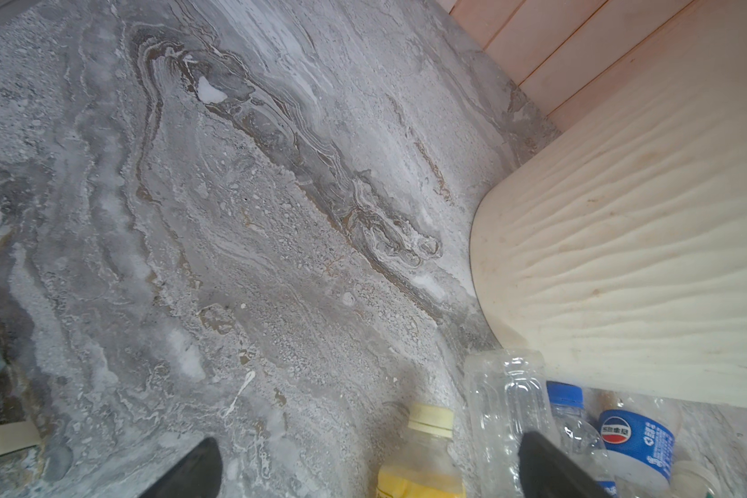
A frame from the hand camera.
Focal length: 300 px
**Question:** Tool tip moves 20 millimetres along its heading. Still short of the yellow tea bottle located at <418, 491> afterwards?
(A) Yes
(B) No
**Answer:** A

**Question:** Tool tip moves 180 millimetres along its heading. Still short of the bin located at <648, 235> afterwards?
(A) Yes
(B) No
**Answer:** B

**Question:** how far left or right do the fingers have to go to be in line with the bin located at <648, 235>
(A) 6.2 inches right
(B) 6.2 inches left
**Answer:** A

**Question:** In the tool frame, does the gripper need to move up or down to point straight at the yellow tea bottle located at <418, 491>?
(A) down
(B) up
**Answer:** A

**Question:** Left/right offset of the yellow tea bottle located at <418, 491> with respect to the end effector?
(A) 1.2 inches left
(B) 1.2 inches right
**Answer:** B

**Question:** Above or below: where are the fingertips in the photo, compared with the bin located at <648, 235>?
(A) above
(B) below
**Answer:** B

